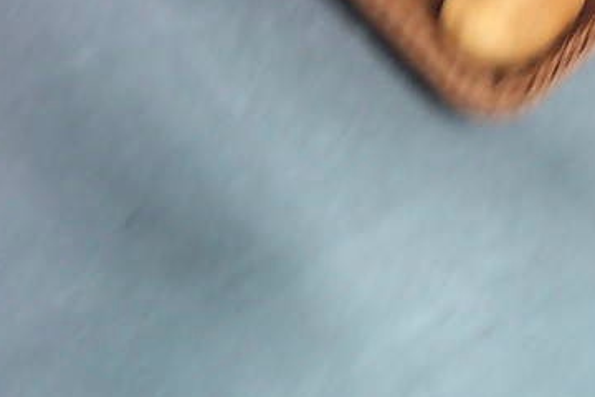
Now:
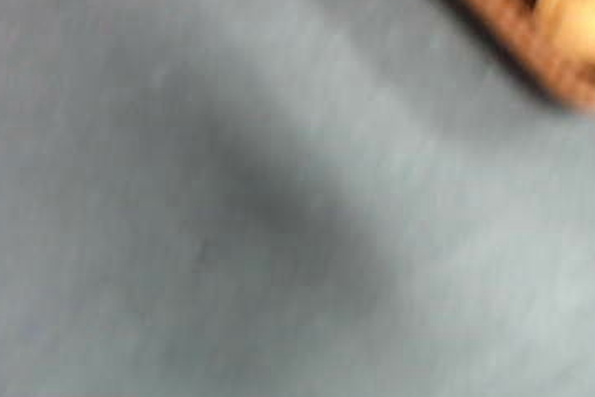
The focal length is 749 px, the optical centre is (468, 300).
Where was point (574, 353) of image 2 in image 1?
[491, 316]
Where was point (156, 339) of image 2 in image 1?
[85, 301]
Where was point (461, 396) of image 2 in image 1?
[386, 355]
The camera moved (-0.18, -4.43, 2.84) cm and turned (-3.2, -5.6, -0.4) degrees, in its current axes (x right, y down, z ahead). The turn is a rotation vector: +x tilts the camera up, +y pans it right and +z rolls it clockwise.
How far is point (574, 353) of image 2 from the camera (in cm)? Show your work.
Match in image 1: (491, 316)
Lens distortion: small
Corrected for the turn = (491, 316) rotated by (3.2, 5.6, 0.4) degrees = (565, 275)
Shift in y = 275 - 353 = -78 px
Pixels from centre = 275 - 300 = -25 px
Depth = (focal length · move down - pixels from centre · move ahead) / shift = (749 · (-4.43) - (-25) · 2.84) / (-78) = (-3318.07 - (-71)) / (-78) = -3247.07 / (-78) = 41.6 cm
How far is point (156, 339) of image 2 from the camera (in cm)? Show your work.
Match in image 1: (85, 301)
Lens distortion: small
Corrected for the turn = (85, 301) rotated by (3.2, 5.6, 0.4) degrees = (173, 258)
Shift in y = 258 - 339 = -81 px
Pixels from centre = 258 - 300 = -42 px
Depth = (focal length · move down - pixels from centre · move ahead) / shift = (749 · (-4.43) - (-42) · 2.84) / (-81) = (-3318.07 - (-119.28)) / (-81) = -3198.79 / (-81) = 39.5 cm
